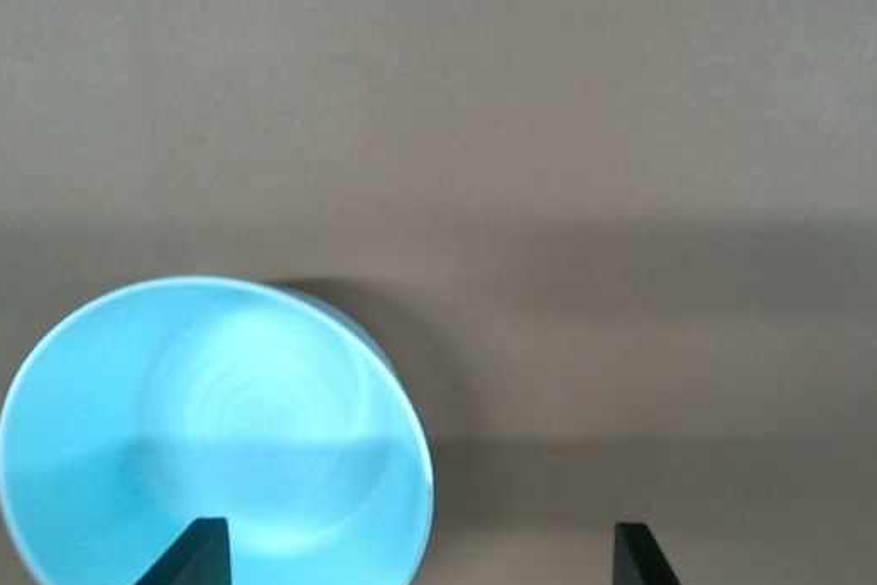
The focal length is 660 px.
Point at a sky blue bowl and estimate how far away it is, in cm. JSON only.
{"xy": [186, 398], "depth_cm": 21.8}
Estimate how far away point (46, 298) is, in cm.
21.3
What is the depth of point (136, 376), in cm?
21.2
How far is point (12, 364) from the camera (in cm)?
21.9
